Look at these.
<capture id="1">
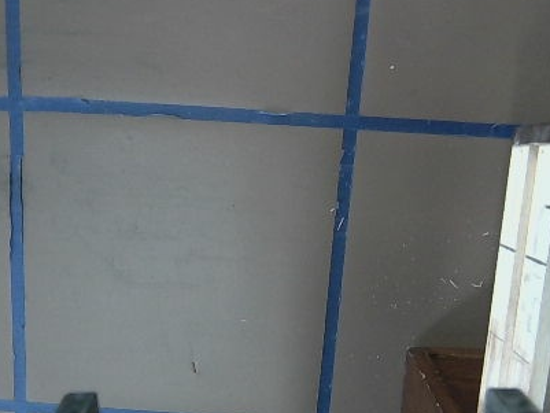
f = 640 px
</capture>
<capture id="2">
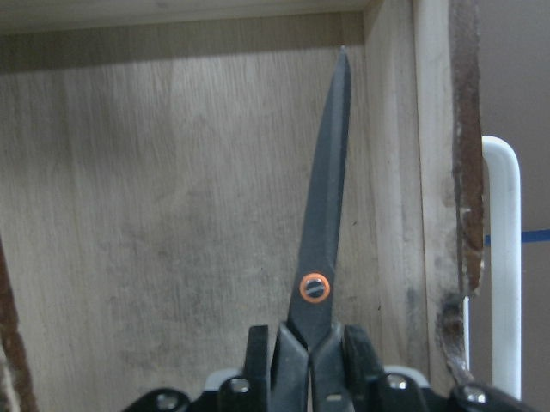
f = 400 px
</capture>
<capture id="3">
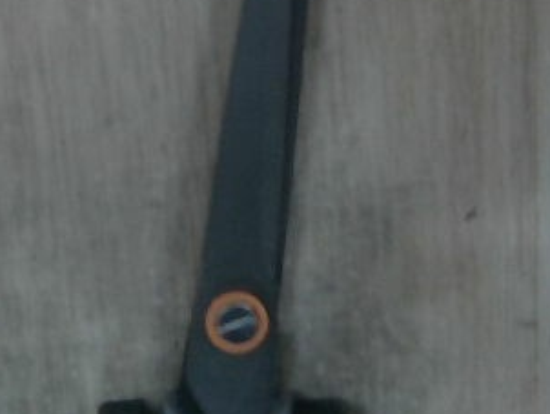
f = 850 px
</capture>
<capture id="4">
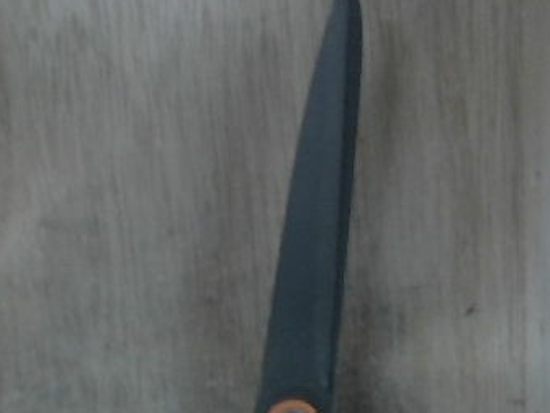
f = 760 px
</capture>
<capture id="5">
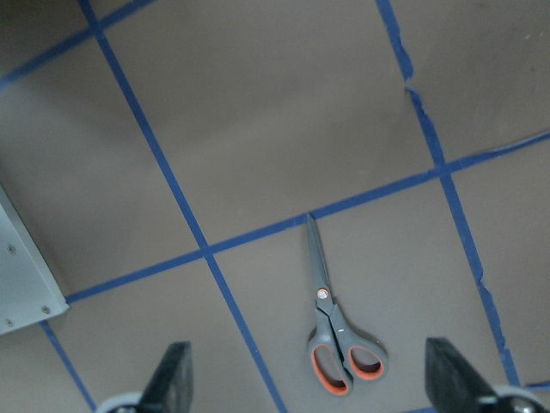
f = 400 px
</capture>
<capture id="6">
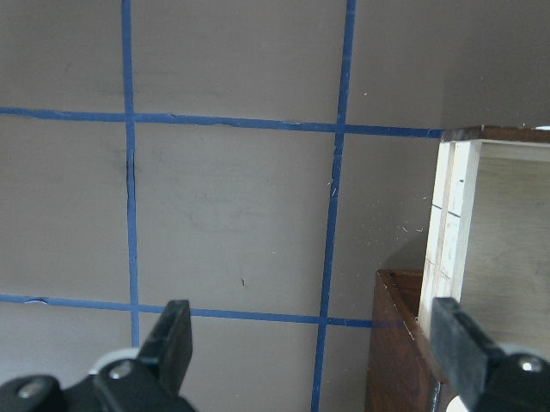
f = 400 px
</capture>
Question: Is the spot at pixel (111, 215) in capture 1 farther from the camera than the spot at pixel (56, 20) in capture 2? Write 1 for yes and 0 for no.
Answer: 1

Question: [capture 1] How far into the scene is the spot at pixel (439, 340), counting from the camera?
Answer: 482 millimetres

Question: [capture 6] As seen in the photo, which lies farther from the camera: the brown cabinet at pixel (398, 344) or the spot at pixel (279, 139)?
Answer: The spot at pixel (279, 139)

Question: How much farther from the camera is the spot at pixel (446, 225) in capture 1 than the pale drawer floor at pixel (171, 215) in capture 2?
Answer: 264 millimetres

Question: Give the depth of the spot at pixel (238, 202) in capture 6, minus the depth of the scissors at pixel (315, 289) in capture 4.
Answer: 335 millimetres

